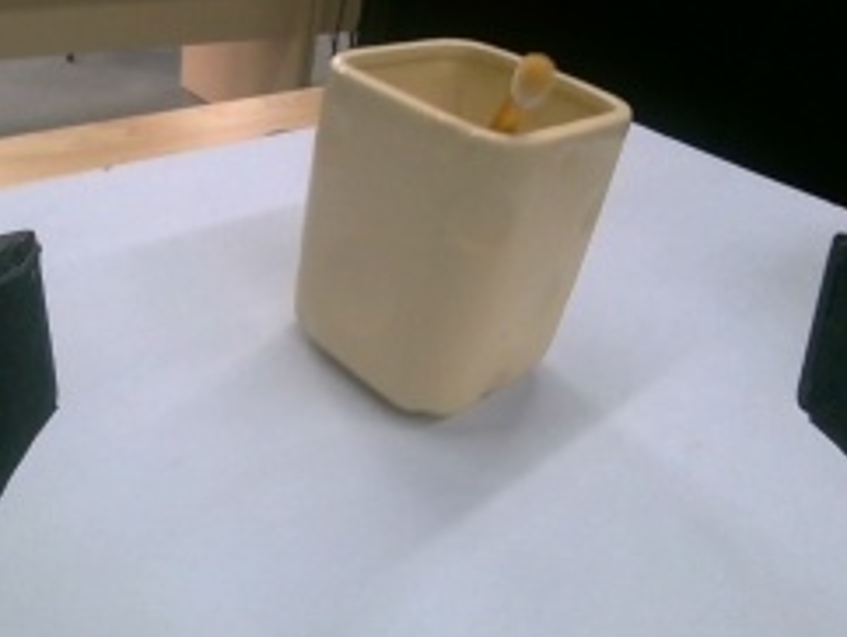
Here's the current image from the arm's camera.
Operator: The gripper's maximum opening is 4 cm. Is the cup too wide to go between the fingers?
Robot: yes
Operator: So if the small orange-tipped stick at <523, 92> were to go to where the cup at <446, 222> is, what's that move in the camera's left/right, up/down and forward/back?
Robot: left: 3.3 cm, down: 4.8 cm and back: 4.4 cm
